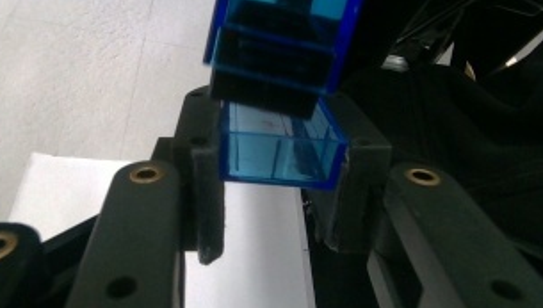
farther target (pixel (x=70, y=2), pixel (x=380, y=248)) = Pixel (x=70, y=2)
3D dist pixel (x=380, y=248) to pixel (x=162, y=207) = 50 millimeters
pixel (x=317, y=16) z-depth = 60 millimeters
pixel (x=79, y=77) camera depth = 238 millimeters
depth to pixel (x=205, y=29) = 305 millimeters
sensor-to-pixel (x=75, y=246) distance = 70 millimeters
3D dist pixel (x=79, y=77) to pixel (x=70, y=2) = 80 millimeters
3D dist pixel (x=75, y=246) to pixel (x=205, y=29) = 263 millimeters
